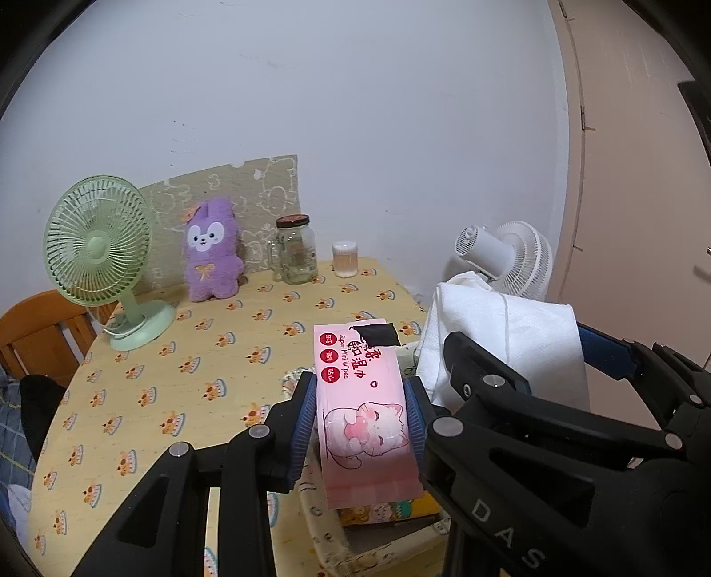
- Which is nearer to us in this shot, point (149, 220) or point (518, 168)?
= point (149, 220)
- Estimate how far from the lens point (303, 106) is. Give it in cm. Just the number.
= 49.9
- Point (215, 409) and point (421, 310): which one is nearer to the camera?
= point (215, 409)
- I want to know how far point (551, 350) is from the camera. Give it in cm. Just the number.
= 10.3
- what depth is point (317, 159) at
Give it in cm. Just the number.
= 57.7
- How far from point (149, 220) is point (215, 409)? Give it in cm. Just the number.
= 32.8
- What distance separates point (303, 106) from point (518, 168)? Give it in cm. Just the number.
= 72.9
